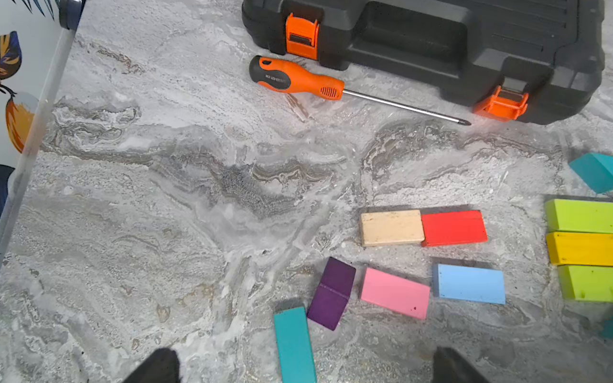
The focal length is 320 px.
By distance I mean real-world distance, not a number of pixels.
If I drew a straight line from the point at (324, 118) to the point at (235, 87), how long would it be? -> 11.3cm
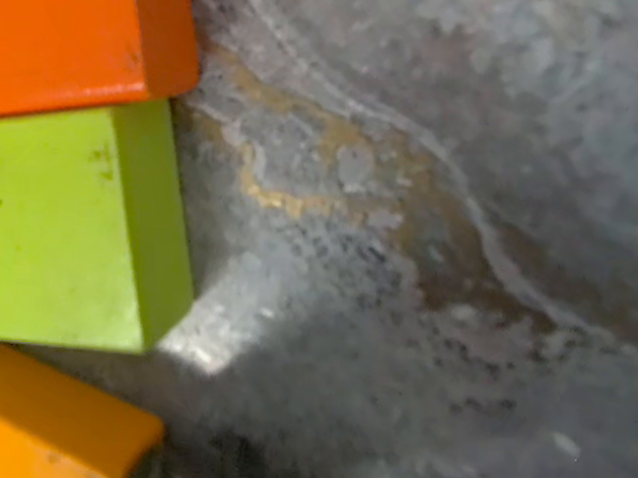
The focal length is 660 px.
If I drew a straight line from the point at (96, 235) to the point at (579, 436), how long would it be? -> 5.9cm
